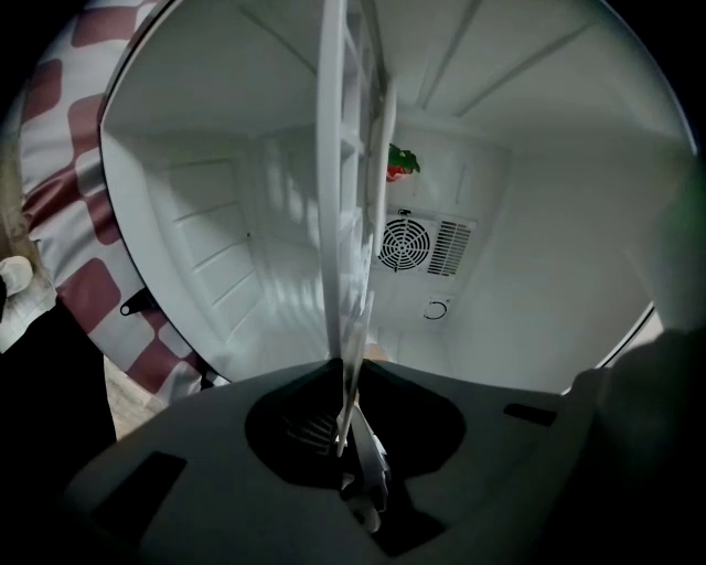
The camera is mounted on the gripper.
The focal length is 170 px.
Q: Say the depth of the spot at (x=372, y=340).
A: around 29.6cm
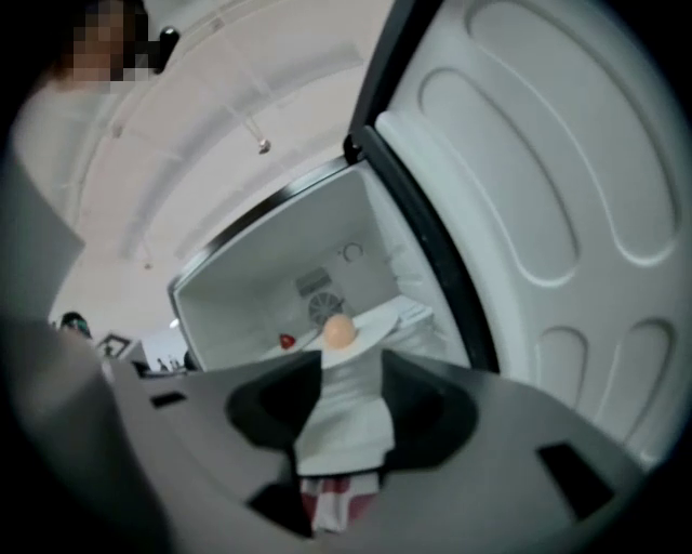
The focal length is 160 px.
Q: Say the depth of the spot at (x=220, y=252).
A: around 18.9cm
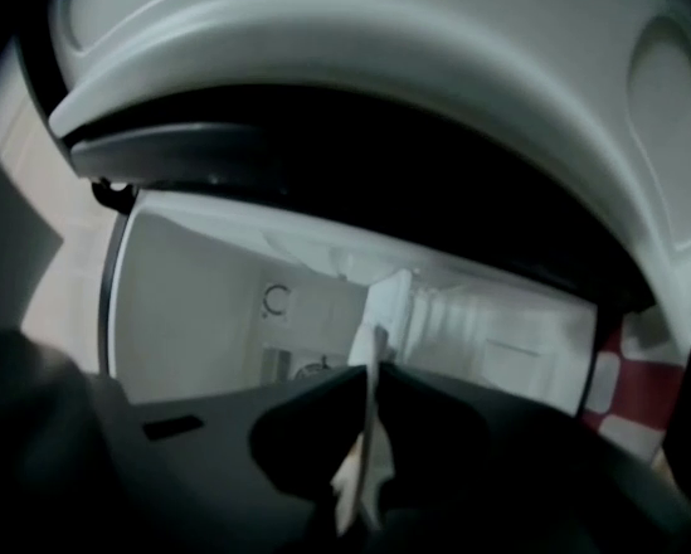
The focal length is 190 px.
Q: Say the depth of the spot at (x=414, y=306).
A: around 29.0cm
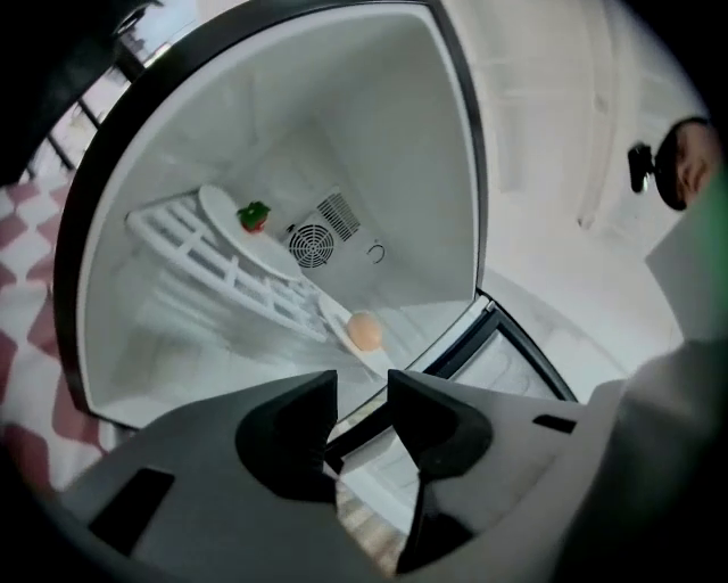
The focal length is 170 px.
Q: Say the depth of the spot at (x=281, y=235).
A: around 25.4cm
